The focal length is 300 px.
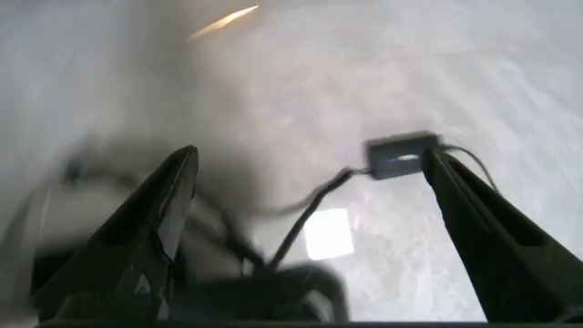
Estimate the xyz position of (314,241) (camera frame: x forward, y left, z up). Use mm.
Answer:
(846, -71, -220)

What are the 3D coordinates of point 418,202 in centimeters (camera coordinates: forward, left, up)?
(85.4, -36.9, -11.1)

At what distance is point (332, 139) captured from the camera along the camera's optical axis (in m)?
0.835

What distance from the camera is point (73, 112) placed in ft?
2.587

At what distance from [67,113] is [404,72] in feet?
3.028

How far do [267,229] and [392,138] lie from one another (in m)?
0.435

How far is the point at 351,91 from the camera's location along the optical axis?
835 mm

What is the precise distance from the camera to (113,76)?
79.1cm

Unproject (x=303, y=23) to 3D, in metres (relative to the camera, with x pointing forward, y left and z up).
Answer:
(0.820, -0.039, 0.388)

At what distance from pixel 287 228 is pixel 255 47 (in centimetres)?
50.5

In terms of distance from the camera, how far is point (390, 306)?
87.0cm

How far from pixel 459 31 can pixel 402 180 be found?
46.0 cm

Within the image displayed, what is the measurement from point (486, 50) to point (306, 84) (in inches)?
21.01

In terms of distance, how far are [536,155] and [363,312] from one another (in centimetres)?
68.7

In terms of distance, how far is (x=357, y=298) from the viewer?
864 millimetres

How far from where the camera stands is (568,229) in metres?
0.891

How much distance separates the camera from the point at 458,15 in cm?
85.0

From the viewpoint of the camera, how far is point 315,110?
82.7cm
